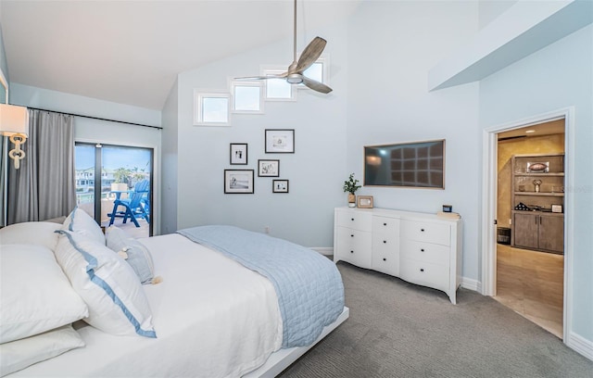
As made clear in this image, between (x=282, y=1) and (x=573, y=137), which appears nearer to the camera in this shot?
(x=573, y=137)

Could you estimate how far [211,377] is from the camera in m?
1.17

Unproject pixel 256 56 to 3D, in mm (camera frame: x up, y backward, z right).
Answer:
(2233, -4152, -682)

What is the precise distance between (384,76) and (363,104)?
48cm

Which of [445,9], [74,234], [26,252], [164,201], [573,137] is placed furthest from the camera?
[164,201]

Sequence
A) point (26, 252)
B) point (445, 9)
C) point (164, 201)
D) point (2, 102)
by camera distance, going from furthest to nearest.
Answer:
point (164, 201)
point (445, 9)
point (2, 102)
point (26, 252)

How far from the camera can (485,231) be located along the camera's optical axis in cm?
280

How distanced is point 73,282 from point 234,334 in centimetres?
74

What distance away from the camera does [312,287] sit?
5.47ft

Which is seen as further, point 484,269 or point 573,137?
point 484,269

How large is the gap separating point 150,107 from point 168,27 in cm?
193

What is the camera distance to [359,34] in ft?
13.1

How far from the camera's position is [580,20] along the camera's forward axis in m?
1.82

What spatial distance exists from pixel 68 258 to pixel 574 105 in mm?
3482

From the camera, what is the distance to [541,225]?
4.51 m

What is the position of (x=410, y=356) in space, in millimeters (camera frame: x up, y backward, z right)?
(-1238, -1817, 840)

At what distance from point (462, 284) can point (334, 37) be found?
415 centimetres

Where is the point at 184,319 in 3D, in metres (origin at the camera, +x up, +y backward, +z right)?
(-0.61, -1.14, -0.52)

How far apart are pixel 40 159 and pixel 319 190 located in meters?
4.06

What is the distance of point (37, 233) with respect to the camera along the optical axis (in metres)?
1.80

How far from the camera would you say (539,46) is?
2.16 meters

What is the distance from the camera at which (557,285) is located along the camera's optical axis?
2.99 metres
